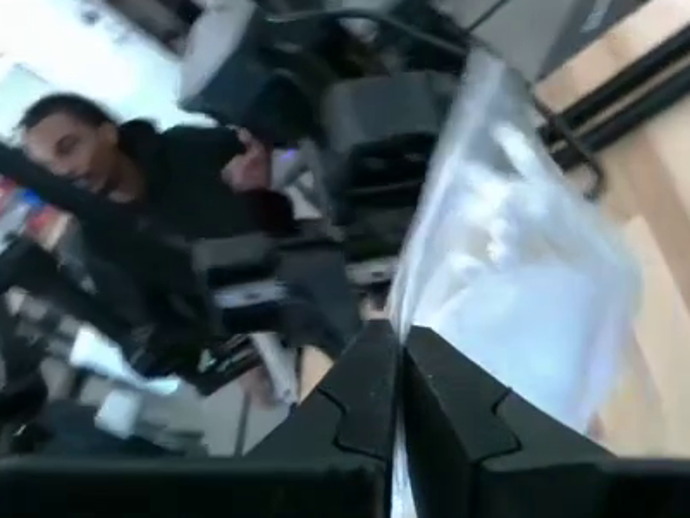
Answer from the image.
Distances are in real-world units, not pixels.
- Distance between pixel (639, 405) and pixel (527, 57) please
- 1998 mm
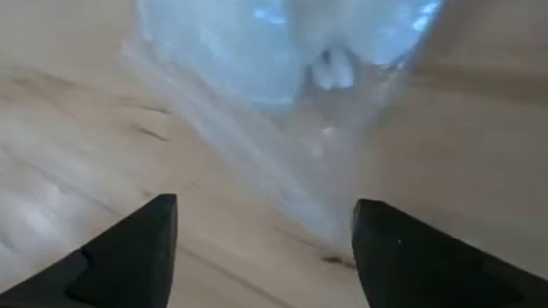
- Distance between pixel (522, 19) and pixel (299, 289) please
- 95 mm
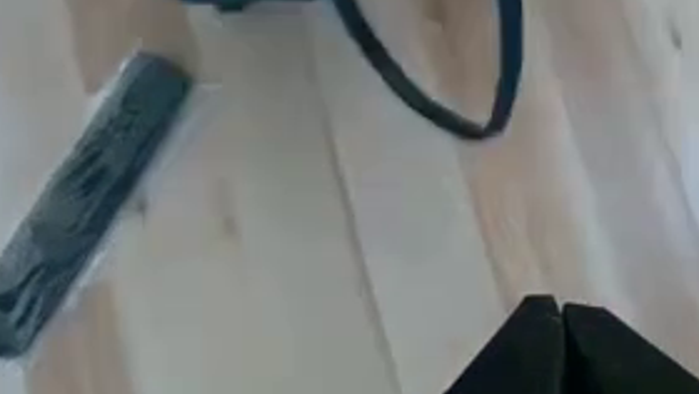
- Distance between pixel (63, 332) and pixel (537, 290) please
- 177 mm
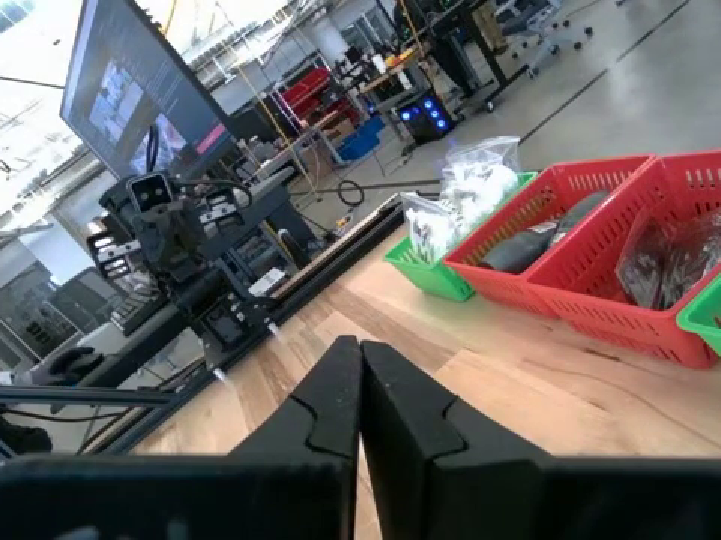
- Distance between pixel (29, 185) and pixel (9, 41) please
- 970 mm
